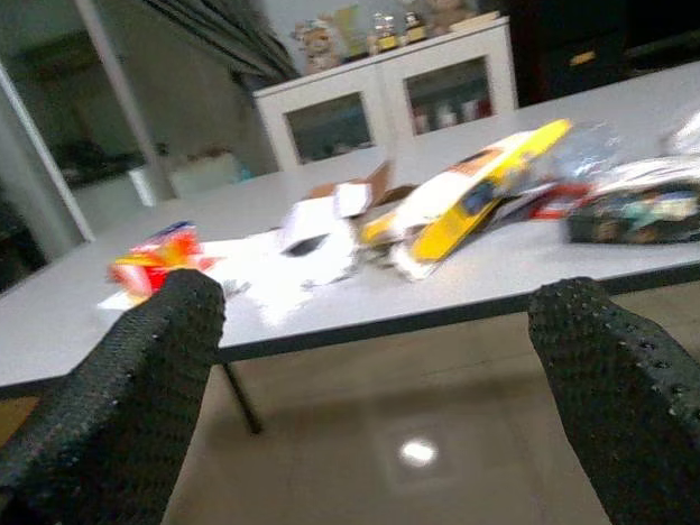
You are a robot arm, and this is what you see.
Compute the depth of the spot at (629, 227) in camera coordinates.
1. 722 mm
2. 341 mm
2
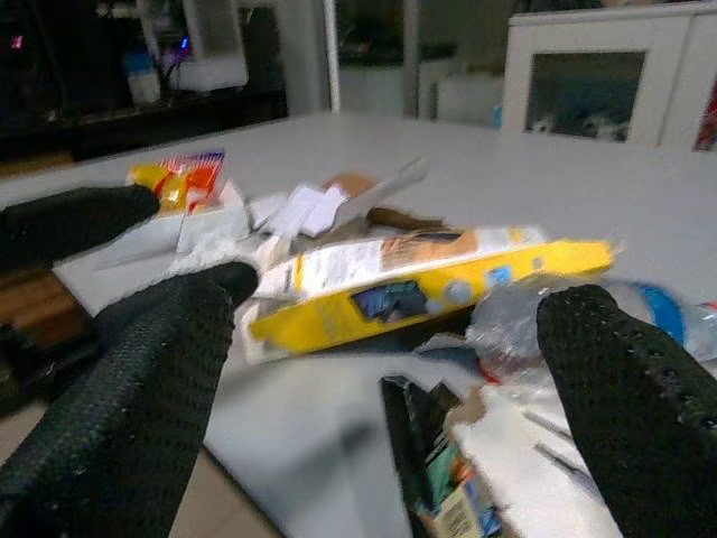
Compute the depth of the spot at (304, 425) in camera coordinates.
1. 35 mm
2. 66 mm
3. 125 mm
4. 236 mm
4
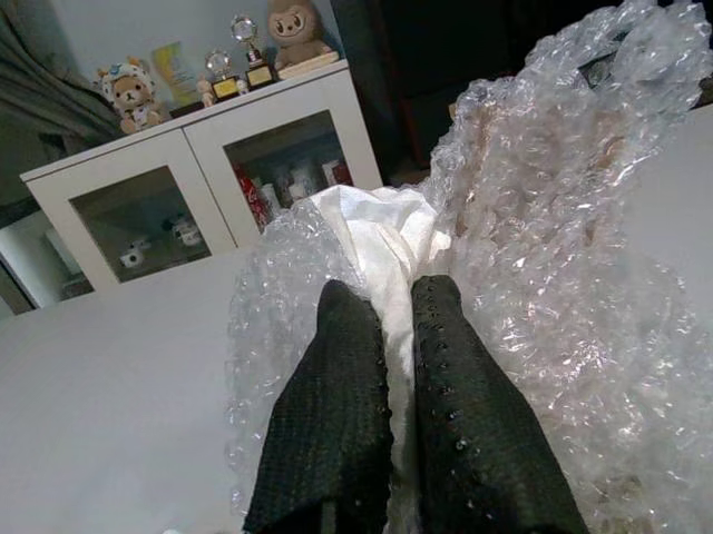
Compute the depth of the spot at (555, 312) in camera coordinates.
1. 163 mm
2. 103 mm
2
